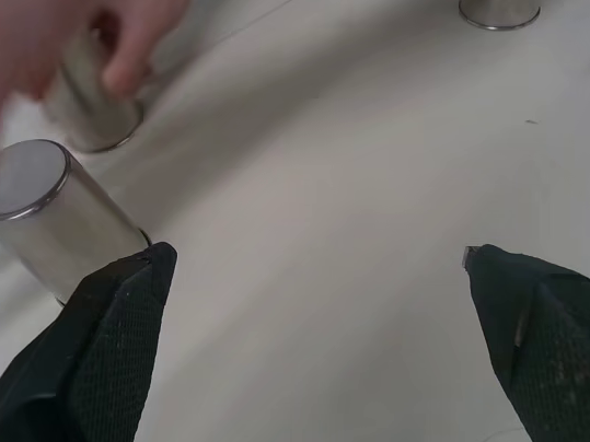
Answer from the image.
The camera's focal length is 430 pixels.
Which is closer to the camera if you compare the spot at pixel column 195, row 106 and the spot at pixel column 115, row 414? Answer in a sentence. -> Between the spot at pixel column 195, row 106 and the spot at pixel column 115, row 414, the one more in the foreground is the spot at pixel column 115, row 414.
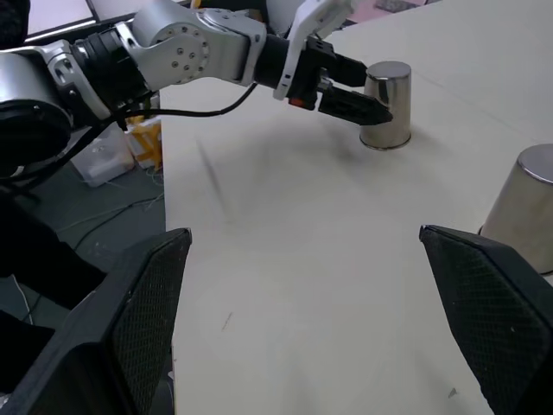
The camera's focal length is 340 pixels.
Which is closer to the camera if you compare the spot at pixel column 237, row 44 and the spot at pixel column 479, row 362? Answer in a sentence. -> Between the spot at pixel column 237, row 44 and the spot at pixel column 479, row 362, the one more in the foreground is the spot at pixel column 479, row 362.
